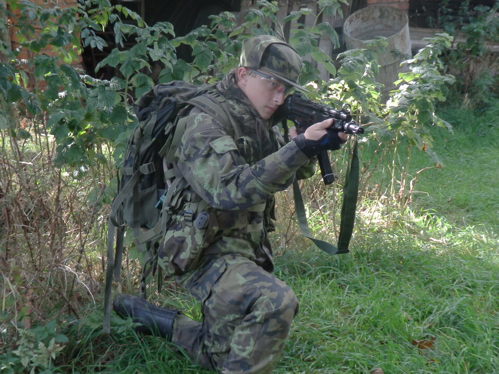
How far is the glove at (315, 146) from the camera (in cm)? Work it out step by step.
Endpoints: (297, 147), (338, 133)
Real size ≈ 12.1 cm
Size in the image = √((338 - 297)² + (147 - 133)²) = 43 px
Focal length ≈ 890 px
Depth = focal length × real size / size in the image = 890 × 12.1 / 43 = 250.4 cm
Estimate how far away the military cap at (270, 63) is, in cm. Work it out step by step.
Endpoints: (238, 64), (306, 90)
Real size ≈ 21.2 cm
Size in the image = √((306 - 238)² + (90 - 64)²) = 73 px
Depth = focal length × real size / size in the image = 890 × 21.2 / 73 = 258.5 cm
